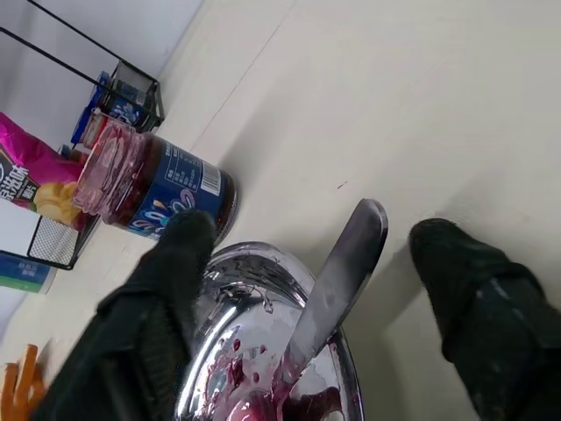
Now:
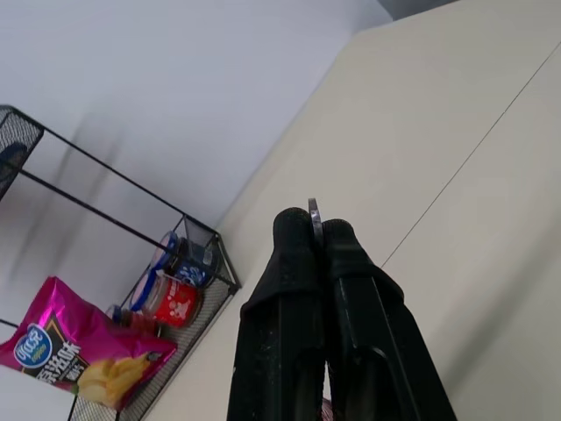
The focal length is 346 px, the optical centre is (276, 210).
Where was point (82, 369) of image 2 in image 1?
[35, 189]
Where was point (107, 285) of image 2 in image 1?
[59, 131]
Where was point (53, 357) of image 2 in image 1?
[6, 177]
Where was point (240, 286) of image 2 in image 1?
[163, 119]
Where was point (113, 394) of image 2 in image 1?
[68, 213]
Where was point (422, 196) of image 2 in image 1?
[282, 13]
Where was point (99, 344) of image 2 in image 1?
[46, 169]
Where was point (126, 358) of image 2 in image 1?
[73, 182]
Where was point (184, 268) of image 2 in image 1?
[117, 107]
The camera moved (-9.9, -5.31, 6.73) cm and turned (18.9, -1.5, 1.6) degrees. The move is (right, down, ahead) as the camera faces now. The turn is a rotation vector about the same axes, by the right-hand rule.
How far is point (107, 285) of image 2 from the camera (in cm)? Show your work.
In image 1: (59, 131)
Lens distortion: small
Without the rotation = (59, 131) rotated by (-18.9, 1.5, -1.6) degrees = (74, 253)
Disparity in x = 74 - 107 = -33 px
Pixels from centre = 74 - 276 = -202 px
Depth = (focal length · move right - pixels from centre · move ahead) / disparity = (346 · (-9.9) - (-202) · 6.73) / (-33) = (-3425.4 - (-1359.46)) / (-33) = -2065.94 / (-33) = 62.6 cm
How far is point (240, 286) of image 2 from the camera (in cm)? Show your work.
In image 1: (163, 119)
Lens distortion: small
Without the rotation = (163, 119) rotated by (-18.9, 1.5, -1.6) degrees = (175, 238)
Disparity in x = 175 - 240 = -65 px
Pixels from centre = 175 - 276 = -101 px
Depth = (focal length · move right - pixels from centre · move ahead) / disparity = (346 · (-9.9) - (-101) · 6.73) / (-65) = (-3425.4 - (-679.73)) / (-65) = -2745.67 / (-65) = 42.2 cm
